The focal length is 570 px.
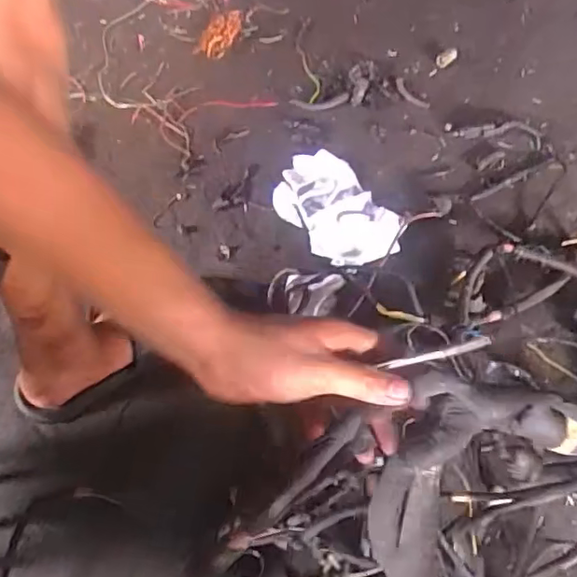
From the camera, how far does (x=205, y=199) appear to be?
925mm

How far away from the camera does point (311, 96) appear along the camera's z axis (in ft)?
3.320

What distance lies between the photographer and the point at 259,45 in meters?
1.088

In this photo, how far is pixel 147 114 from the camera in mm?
1005

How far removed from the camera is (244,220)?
906mm

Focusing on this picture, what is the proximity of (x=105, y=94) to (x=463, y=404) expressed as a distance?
2.956 ft

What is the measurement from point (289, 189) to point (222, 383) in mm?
592

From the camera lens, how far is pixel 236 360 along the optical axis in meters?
0.348

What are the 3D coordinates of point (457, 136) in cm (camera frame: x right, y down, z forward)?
(28.3, -25.4, 95.1)

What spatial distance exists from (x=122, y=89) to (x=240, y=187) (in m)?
0.320

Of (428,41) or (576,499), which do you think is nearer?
(576,499)

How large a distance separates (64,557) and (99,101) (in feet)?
2.462

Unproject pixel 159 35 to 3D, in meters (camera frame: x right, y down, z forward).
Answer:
(-0.251, -0.492, 1.103)

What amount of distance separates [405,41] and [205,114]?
0.406m

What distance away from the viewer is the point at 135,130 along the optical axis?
998 mm

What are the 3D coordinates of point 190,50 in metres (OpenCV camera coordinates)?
(-0.185, -0.451, 1.078)

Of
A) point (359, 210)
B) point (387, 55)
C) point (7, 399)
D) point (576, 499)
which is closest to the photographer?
point (576, 499)

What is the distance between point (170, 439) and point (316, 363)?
0.454m

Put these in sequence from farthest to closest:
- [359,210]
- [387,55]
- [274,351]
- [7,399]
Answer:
[387,55] > [359,210] > [7,399] > [274,351]

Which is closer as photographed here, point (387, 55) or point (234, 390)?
point (234, 390)

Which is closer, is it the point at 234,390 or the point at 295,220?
the point at 234,390

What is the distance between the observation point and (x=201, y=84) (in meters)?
1.037

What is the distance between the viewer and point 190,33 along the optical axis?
3.587ft
